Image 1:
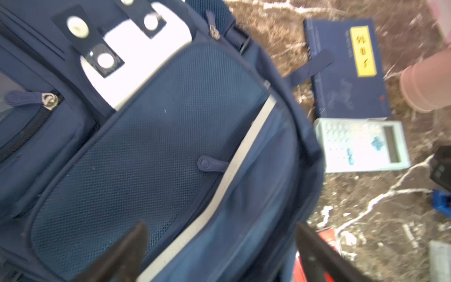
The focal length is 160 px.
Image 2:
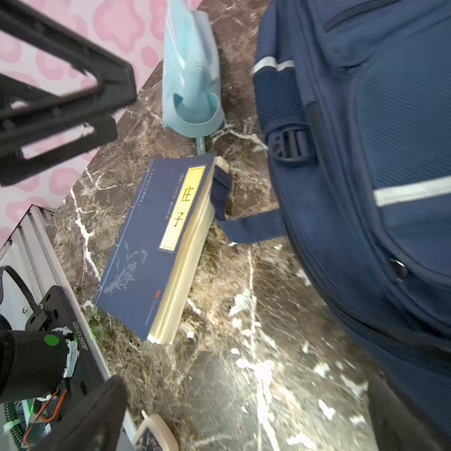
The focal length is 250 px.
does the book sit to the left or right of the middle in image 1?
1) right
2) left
1
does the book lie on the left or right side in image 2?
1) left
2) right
1
